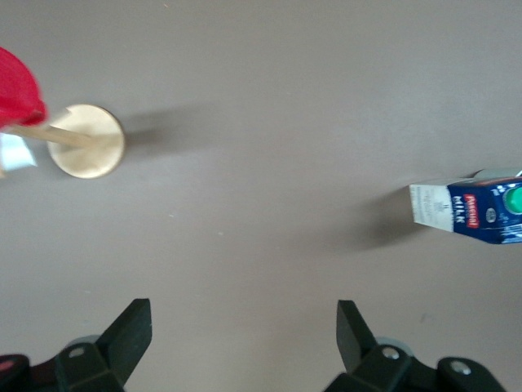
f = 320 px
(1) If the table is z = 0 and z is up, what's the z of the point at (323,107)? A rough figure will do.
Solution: It's 0 centimetres up.
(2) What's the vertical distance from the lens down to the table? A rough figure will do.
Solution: The camera is at 56 centimetres.
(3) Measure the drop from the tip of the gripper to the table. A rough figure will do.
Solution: The tips are 40 centimetres up.
